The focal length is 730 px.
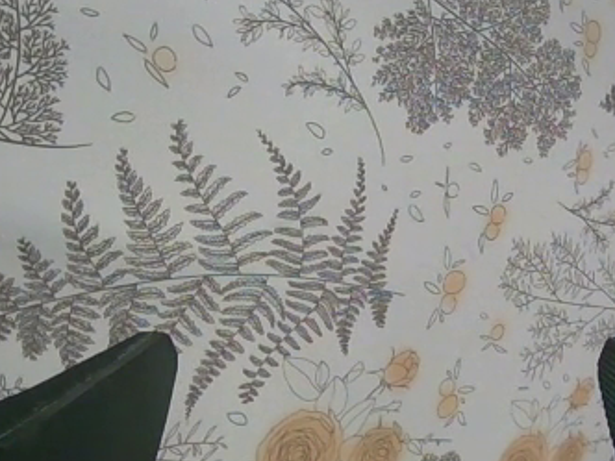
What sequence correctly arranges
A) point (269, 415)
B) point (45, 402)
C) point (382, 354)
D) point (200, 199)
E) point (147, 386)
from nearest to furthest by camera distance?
point (45, 402) < point (147, 386) < point (200, 199) < point (269, 415) < point (382, 354)

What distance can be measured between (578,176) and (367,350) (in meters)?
0.139

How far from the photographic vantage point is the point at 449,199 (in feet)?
0.985

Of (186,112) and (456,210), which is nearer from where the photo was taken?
(186,112)

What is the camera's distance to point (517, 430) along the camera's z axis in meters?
0.362

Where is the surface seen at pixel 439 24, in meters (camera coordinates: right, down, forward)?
(0.051, -0.078, 0.277)

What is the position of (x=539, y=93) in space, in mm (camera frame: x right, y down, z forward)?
(103, -61, 314)

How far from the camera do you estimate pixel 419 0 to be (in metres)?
0.270

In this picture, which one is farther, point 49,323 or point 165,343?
point 49,323

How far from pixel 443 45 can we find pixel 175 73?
0.109 meters

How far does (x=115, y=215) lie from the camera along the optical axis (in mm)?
229

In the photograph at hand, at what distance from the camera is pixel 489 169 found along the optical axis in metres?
0.308

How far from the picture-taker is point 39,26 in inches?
8.15

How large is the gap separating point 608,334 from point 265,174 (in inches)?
9.30

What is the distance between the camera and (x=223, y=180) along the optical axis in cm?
24.5

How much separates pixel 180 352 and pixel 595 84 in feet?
0.739

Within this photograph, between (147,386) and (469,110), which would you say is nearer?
(147,386)

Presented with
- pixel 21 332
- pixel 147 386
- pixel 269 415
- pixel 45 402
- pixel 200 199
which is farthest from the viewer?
pixel 269 415

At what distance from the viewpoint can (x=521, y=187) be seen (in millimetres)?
322

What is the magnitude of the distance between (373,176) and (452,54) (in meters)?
0.058

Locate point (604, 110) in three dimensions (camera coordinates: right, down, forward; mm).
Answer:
(144, -58, 340)

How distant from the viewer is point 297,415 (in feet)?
0.928

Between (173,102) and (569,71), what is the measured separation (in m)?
0.186
